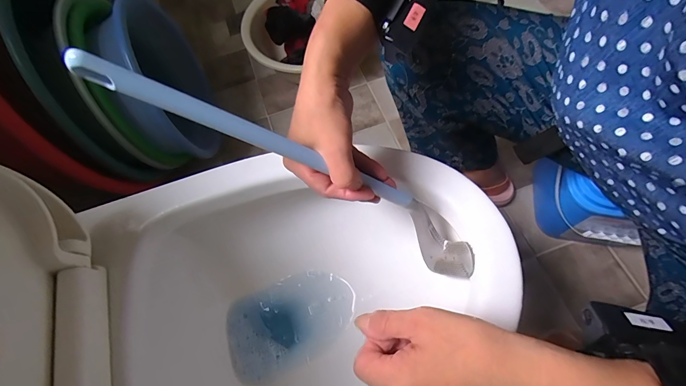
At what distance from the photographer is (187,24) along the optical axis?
1.105 meters

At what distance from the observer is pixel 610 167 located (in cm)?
28.4

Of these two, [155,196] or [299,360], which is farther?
[299,360]

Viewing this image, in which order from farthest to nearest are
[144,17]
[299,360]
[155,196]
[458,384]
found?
[144,17] > [299,360] > [155,196] > [458,384]

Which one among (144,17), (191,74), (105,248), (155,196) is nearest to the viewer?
(105,248)

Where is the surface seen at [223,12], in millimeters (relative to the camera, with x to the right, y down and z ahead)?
(-414, -624, 1154)

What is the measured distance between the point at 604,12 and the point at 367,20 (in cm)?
17.5

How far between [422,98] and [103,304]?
44.6 centimetres

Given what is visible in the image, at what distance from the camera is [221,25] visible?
1.152 m

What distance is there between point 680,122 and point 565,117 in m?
0.075

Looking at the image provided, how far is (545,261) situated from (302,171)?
63.6cm

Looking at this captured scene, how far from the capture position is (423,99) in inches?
17.55

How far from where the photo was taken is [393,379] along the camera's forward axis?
216mm

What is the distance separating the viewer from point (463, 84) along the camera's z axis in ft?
1.393

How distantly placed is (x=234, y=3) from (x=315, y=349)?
1.157m

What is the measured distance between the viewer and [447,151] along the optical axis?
2.050 ft

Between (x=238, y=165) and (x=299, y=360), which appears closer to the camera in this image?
(x=238, y=165)

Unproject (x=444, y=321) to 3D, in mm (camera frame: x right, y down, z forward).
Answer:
(68, 86, 223)

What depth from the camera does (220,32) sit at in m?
1.159

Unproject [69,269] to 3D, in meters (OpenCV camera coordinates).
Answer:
(-0.276, 0.077, 0.337)

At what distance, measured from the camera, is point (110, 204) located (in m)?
0.404

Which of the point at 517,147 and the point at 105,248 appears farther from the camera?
the point at 517,147

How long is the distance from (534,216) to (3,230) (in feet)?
2.853
